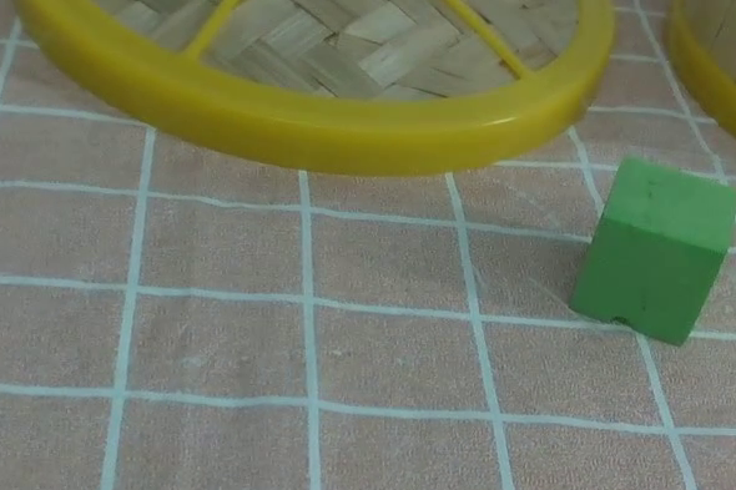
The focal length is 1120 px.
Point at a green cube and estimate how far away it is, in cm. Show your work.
Pixel: (655, 251)
Edge pixels: (629, 327), (687, 172)
Apparent size = √((687 − 629)² + (327 − 172)²) = 165 px
Actual size ≈ 4.8 cm
Distance from the camera = focal length × actual size / apparent size = 1120 × 4.8 / 165 = 32.6 cm
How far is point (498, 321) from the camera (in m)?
0.323
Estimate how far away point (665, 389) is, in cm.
31.4
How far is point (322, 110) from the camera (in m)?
0.353
